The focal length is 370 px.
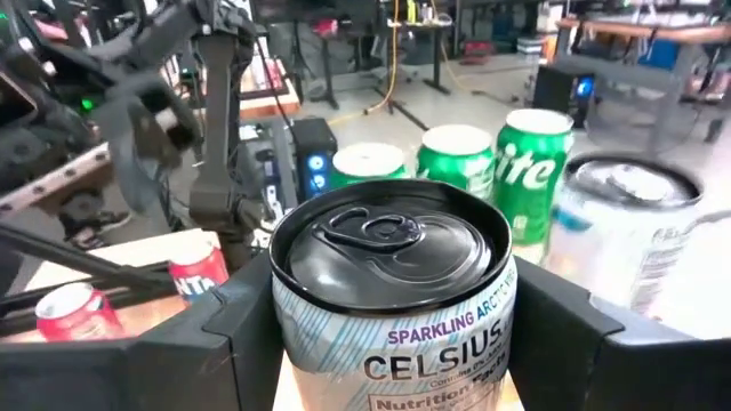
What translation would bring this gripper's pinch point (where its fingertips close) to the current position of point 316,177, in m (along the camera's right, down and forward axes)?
(-0.265, -0.154, 1.955)

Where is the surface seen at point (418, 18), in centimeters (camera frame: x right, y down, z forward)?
(57.0, -187.2, 378.0)

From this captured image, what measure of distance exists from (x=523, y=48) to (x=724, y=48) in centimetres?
257.0

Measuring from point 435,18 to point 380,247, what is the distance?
4262 mm

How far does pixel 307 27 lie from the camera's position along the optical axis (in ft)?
13.013

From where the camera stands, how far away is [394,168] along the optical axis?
26.4cm

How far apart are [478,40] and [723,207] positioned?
3.521 metres

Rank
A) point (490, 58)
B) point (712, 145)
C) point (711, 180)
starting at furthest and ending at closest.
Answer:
1. point (490, 58)
2. point (712, 145)
3. point (711, 180)

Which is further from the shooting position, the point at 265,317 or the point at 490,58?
the point at 490,58

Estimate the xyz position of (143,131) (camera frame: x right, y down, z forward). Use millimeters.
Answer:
(-143, -46, 240)

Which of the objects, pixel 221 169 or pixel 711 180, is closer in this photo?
pixel 221 169

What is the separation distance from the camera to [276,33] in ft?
12.690

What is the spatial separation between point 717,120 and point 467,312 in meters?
3.898

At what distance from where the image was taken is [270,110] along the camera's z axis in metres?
1.476

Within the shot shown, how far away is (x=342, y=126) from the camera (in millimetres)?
3590

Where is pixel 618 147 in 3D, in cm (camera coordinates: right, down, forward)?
(199.1, -42.1, 286.3)

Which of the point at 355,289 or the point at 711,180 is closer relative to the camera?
the point at 355,289

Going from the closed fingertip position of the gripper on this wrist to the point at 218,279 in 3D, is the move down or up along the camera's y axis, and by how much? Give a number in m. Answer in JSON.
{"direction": "down", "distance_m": 0.083}

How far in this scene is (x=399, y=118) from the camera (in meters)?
3.677

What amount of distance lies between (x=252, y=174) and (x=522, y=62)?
4262 millimetres

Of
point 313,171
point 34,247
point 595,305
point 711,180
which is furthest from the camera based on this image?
point 711,180

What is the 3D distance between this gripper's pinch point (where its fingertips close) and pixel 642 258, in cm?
11.8

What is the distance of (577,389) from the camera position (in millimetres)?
67

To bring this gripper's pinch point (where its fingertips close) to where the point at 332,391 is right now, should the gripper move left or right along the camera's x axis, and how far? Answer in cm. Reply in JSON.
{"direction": "left", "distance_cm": 1.7}

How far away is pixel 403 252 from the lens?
0.083 metres

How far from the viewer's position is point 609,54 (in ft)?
10.331

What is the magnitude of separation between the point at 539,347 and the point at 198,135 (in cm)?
27.7
